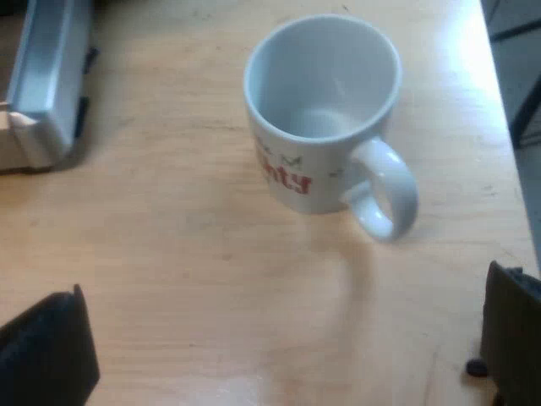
Weighing point <358, 285> against point <15, 187> for camera distance, the nearer is point <358, 285>.
Point <10, 179> is at a depth of 37.7cm.
Straight-line distance, point <10, 179> to point <358, 285>: 25.9cm.
The range from the camera to point <251, 49> is 40.8cm.
The depth at point <99, 304> is 33.1cm.
In camera coordinates, point <286, 376> has a depth of 30.2cm.
The image puts point <518, 337> at a depth of 8.6cm.
Taking depth into account, point <15, 187> and point <286, 376> are 23.5cm apart.
